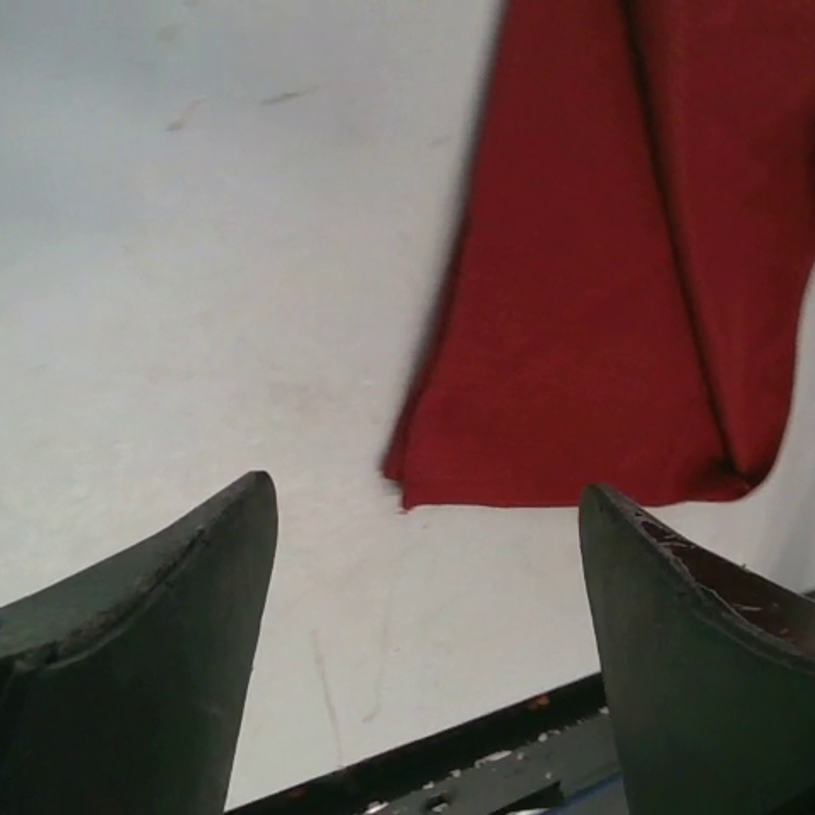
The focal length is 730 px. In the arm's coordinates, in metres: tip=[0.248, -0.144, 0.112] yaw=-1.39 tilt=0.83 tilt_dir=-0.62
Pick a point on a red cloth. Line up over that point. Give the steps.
Red cloth: pixel (680, 114)
Spot straight below the gripper: (218, 379)
Error right in the image ≈ 0.208 m
Error up in the image ≈ 0.082 m
Image right, in the arm's axes = (cos(yaw), sin(yaw)) = (cos(-1.39), sin(-1.39)) = (0.180, -0.984)
Image up, in the arm's axes = (-sin(yaw), cos(yaw)) = (0.984, 0.180)
Move = error right × image right + error up × image up = 0.208 × (0.180, -0.984) + 0.082 × (0.984, 0.180) = (0.118, -0.190) m
New position = tip + move = (0.248, -0.144) + (0.118, -0.190) = (0.366, -0.334) m
Length of the move = √(0.118² + (-0.190)²) = 0.224 m
Lined up to begin with (within 0.02 m)? 0.224 ≥ 0.02, so no
